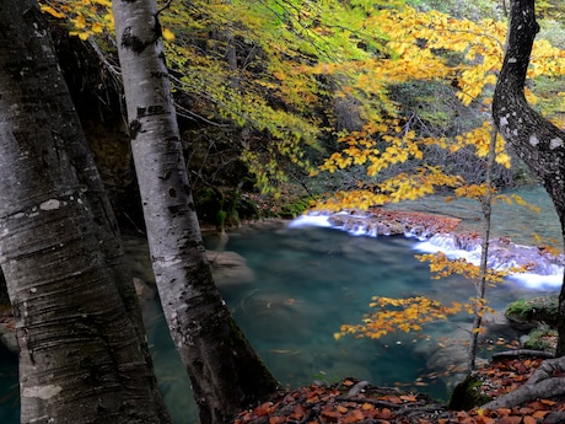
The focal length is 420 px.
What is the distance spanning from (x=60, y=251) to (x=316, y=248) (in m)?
11.4

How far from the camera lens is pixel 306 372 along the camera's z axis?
22.6ft

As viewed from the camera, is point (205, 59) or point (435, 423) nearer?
point (435, 423)

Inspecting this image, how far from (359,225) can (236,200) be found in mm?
4373

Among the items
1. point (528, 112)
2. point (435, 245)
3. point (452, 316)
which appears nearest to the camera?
point (528, 112)

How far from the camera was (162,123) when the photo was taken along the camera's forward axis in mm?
3226

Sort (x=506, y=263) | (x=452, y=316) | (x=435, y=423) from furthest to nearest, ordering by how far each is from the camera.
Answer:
(x=506, y=263) → (x=452, y=316) → (x=435, y=423)

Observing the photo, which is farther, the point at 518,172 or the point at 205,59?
the point at 518,172

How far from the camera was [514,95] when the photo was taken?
3.42 metres

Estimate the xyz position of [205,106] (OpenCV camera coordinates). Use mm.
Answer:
(-1859, -2568, 10238)

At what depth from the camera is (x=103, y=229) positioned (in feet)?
6.11

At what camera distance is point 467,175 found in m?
17.6

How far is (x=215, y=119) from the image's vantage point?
44.2 feet

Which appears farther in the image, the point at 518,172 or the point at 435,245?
the point at 518,172

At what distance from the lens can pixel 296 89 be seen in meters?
9.02

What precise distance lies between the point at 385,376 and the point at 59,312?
20.2ft

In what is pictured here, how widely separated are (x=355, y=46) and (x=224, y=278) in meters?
6.56

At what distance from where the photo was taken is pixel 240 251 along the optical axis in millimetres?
11938

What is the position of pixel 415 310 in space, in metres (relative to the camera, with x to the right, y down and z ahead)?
(1.72, 1.27, 5.47)

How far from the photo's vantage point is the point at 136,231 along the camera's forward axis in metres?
11.9

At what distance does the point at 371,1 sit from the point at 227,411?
428 centimetres

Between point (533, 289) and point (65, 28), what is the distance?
11.7 meters

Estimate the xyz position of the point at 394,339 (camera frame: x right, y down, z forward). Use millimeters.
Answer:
(2085, 2361, 7866)
